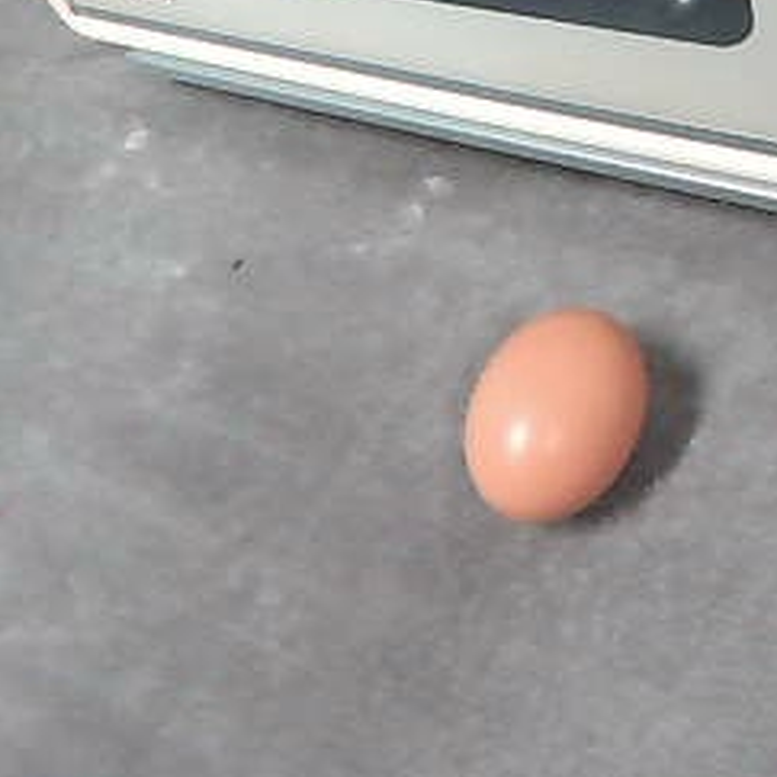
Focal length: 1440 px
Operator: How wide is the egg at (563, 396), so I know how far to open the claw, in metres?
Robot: Just about 0.042 metres.
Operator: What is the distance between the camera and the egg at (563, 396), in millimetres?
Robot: Maybe 352 millimetres.
